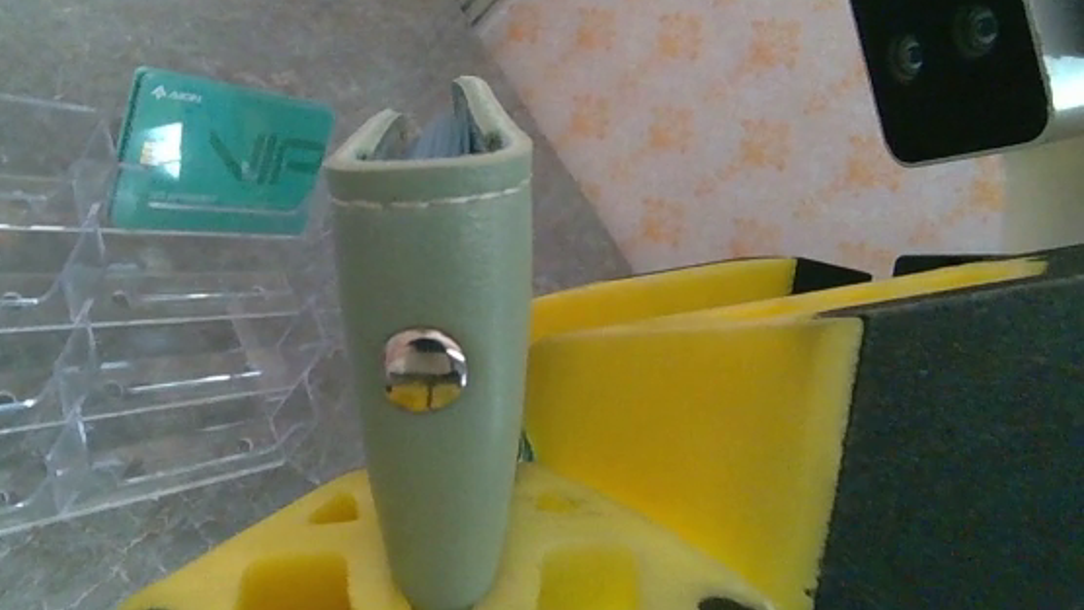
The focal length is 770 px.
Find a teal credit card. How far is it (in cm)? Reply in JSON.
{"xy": [223, 158], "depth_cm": 28.7}
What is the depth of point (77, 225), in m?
0.26
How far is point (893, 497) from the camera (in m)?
0.07
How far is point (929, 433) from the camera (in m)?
0.07
